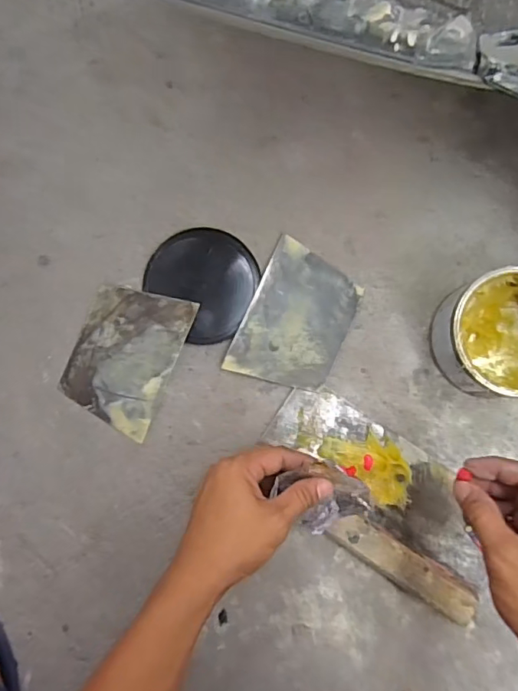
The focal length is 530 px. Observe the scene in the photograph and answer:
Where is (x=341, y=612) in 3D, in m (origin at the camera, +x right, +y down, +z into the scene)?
(0.078, 0.253, 0.499)

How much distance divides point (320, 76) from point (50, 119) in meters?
0.285

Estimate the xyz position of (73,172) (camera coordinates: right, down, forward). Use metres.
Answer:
(-0.190, -0.177, 0.542)

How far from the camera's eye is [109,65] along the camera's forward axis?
1.800 feet

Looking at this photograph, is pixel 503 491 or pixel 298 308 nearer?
pixel 503 491

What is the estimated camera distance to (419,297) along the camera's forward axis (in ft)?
1.726

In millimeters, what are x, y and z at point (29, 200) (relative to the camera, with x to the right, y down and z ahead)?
(-234, -148, 539)

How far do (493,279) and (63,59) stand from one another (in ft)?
1.584

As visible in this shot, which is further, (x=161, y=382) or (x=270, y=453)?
(x=161, y=382)

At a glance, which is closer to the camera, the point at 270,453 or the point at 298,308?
the point at 270,453

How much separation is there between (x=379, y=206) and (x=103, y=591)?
46.7 centimetres

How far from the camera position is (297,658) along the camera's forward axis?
499 mm

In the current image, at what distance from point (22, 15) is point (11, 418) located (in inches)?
16.56

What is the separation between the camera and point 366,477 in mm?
498

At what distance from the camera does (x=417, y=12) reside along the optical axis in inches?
12.34

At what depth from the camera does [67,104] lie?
0.549 m

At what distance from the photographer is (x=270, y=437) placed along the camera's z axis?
510 millimetres

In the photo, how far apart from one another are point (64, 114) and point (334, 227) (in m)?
0.303

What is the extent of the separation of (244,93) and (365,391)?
1.093 feet

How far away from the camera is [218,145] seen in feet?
1.763

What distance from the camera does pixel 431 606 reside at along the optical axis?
0.485 meters
